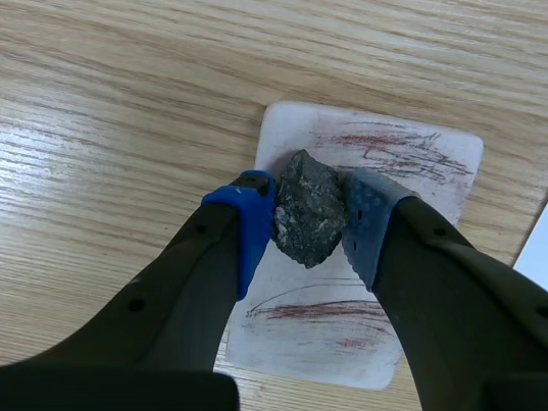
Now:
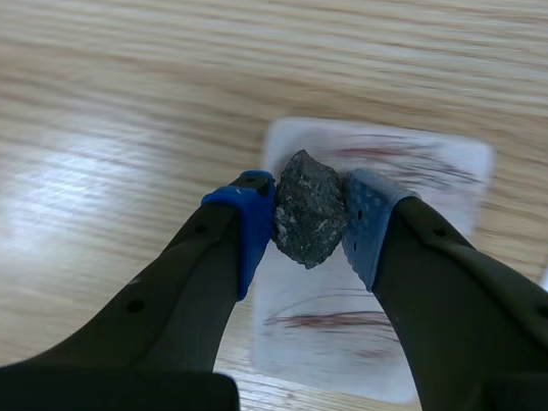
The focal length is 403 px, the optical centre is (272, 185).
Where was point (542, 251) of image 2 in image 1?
[514, 241]
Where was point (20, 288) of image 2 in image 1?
out of view
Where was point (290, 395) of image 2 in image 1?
[262, 387]
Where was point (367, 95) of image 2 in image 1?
[364, 83]
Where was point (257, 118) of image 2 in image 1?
[250, 101]
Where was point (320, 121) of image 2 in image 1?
[319, 107]
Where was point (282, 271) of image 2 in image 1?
[271, 263]
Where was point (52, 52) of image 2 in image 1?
[15, 13]
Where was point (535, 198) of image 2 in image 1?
[512, 190]
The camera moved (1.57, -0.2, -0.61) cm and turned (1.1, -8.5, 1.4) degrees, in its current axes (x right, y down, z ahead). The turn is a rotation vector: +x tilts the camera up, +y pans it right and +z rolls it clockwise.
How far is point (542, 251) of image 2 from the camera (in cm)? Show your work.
Same point in image 1: (514, 241)
Lens distortion: small
Corrected for the turn = (514, 241) rotated by (-1.1, 8.5, -1.4) degrees = (607, 248)
Shift in x = 607 - 542 = 65 px
Pixels from centre = 607 - 272 = 335 px
Depth = (focal length × move right - pixels from centre × move ahead) / shift = (403 × 1.57 - 335 × (-0.61)) / 65 = (632.71 - (-204.35)) / 65 = 837.06 / 65 = 12.9 cm
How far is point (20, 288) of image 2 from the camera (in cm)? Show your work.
Same point in image 1: out of view, so can't triangulate
Depth by eye ≈ 18.7 cm
